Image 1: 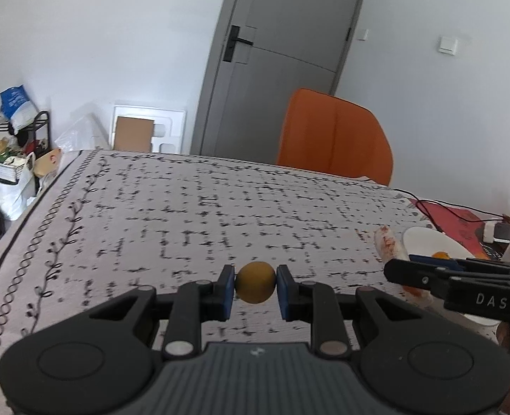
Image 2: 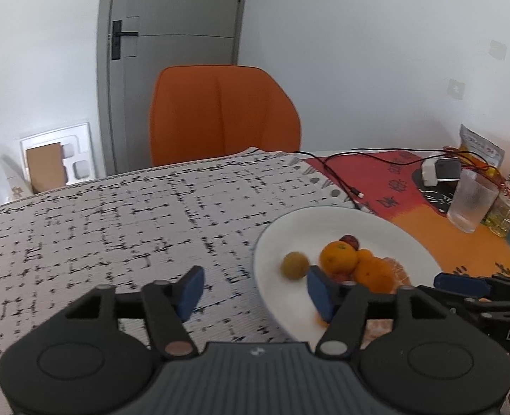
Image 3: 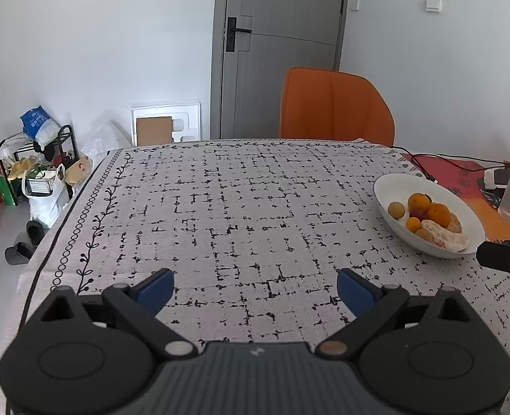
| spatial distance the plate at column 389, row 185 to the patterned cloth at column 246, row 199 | 238 mm |
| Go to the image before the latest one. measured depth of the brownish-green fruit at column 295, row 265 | 242 mm |
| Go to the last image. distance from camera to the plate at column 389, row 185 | 397 mm |
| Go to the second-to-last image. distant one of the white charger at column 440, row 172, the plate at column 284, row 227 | the white charger |
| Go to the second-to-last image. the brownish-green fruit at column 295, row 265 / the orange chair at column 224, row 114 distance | 604 mm |
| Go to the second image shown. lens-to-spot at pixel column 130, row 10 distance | 1033 mm |
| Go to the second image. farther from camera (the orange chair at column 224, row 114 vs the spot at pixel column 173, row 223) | the orange chair at column 224, row 114 |
